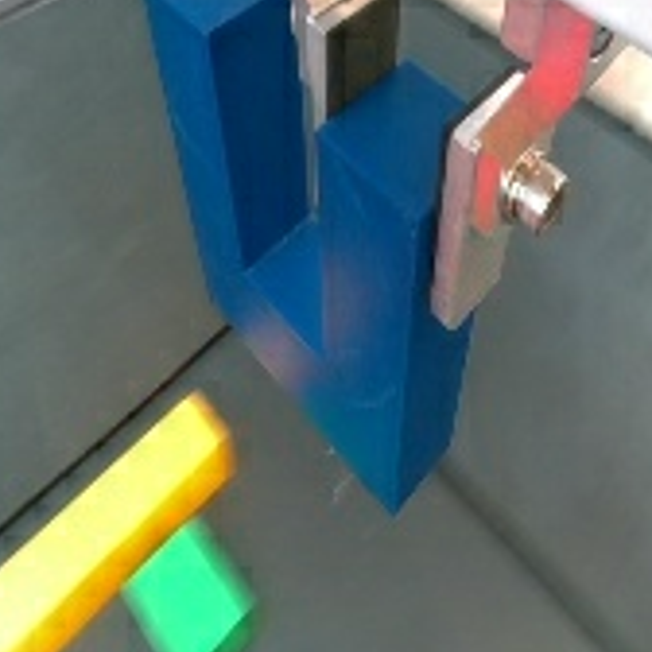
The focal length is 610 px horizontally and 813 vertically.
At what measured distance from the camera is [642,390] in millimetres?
391

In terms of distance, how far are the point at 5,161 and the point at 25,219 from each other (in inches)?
1.16

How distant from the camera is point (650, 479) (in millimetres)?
367

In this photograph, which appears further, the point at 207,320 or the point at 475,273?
the point at 207,320

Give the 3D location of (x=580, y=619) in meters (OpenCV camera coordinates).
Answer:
(0.160, 0.138, 0.367)

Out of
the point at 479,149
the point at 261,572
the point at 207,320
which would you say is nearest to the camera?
the point at 479,149

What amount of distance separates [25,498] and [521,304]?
0.356 m

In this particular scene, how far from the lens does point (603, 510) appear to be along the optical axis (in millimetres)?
366

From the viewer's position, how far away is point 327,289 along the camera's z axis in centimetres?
16.8

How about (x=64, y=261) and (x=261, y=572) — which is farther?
(x=64, y=261)

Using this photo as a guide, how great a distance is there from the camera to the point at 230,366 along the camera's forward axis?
47.7 cm

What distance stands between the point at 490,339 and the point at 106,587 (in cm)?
28.1

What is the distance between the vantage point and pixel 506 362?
418mm

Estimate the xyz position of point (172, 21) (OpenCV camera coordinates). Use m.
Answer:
(-0.042, -0.063, 0.173)

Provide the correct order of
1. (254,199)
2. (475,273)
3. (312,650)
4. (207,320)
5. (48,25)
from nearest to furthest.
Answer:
1. (475,273)
2. (254,199)
3. (312,650)
4. (48,25)
5. (207,320)

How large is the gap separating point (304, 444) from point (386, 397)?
0.275 m

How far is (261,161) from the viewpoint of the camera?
0.642 ft

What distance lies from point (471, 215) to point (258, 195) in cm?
9.8

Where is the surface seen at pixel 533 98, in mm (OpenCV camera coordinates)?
(38, -32, 111)

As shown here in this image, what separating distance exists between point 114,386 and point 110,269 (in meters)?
0.063

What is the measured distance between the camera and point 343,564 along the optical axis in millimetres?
395

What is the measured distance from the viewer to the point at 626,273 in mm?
424

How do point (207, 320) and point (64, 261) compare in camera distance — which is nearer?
point (64, 261)
